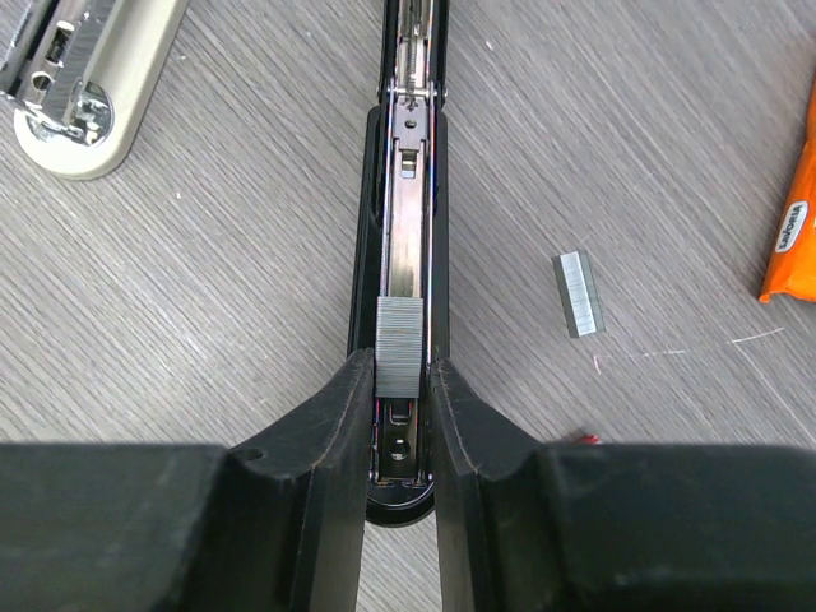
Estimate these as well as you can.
I need the distance from the fingertips to the orange packet.
=> 7.0 in.
What about the silver staple strip located at (398, 344), within 0.9 in of the jaw tips?
=> Yep.
